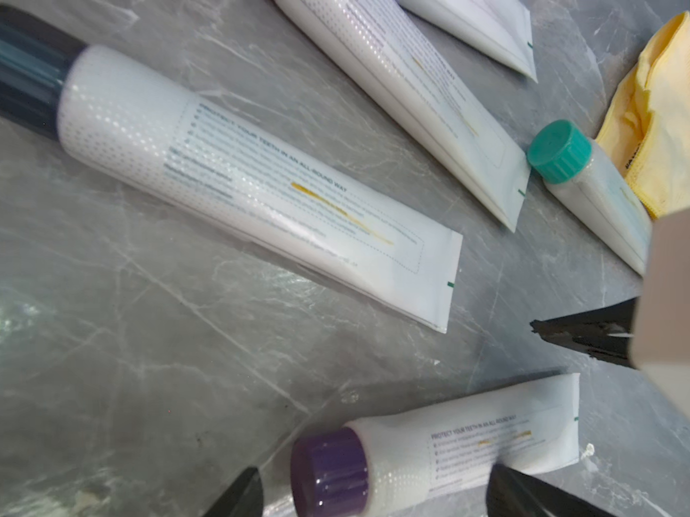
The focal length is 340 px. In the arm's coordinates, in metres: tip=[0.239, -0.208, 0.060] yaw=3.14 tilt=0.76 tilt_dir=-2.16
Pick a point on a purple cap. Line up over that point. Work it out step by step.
Purple cap: pixel (332, 477)
Spot straight below the gripper: (344, 457)
Gap right in the picture ≈ -0.004 m
Gap up in the picture ≈ -0.005 m
Picture right, in the arm's axes = (cos(yaw), sin(yaw)) = (cos(3.14), sin(3.14)) = (-1.000, 0.002)
Picture up, in the arm's axes = (-sin(yaw), cos(yaw)) = (-0.002, -1.000)
Move = gap right × picture right + gap up × picture up = -0.004 × (-1.000, 0.002) + (-0.005) × (-0.002, -1.000) = (0.004, 0.005) m
New position = tip + move = (0.239, -0.208) + (0.004, 0.005) = (0.243, -0.203) m
Length of the move = √(0.004² + 0.005²) = 0.006 m
Already lined up (within 0.02 m)? 0.006 < 0.02, so yes
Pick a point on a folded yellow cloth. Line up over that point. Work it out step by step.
Folded yellow cloth: pixel (676, 118)
Spot straight below the gripper: (344, 457)
Gap right in the picture ≈ 0.290 m
Gap up in the picture ≈ 0.207 m
Picture right, in the arm's axes = (cos(yaw), sin(yaw)) = (cos(3.14), sin(3.14)) = (-1.000, 0.002)
Picture up, in the arm's axes = (-sin(yaw), cos(yaw)) = (-0.002, -1.000)
Move = gap right × picture right + gap up × picture up = 0.290 × (-1.000, 0.002) + 0.207 × (-0.002, -1.000) = (-0.290, -0.206) m
New position = tip + move = (0.239, -0.208) + (-0.290, -0.206) = (-0.051, -0.414) m
Length of the move = √((-0.290)² + (-0.206)²) = 0.356 m
Already lined up (within 0.02 m)? 0.356 ≥ 0.02, so no
